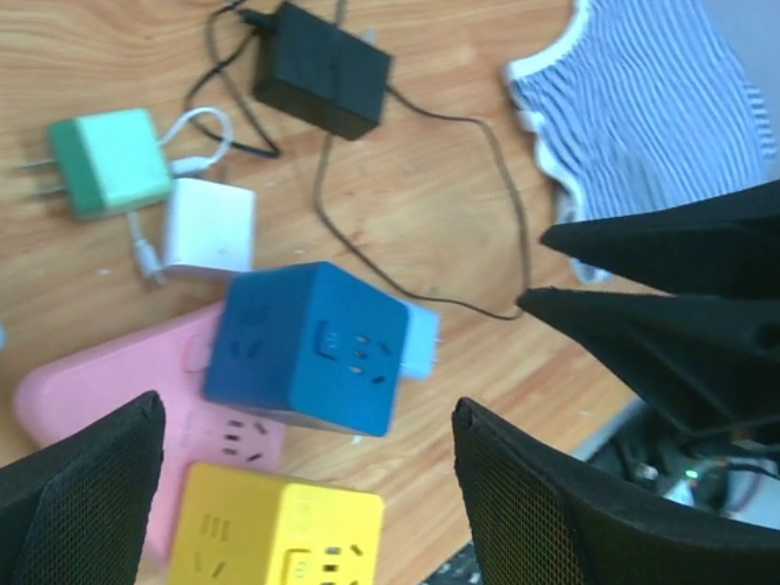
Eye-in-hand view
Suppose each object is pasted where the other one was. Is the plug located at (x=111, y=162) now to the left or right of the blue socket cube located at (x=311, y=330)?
Right.
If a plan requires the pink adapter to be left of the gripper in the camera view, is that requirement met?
Yes.
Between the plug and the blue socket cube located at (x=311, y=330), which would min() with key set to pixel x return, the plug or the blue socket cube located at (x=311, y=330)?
The plug.
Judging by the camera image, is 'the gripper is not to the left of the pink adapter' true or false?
True.
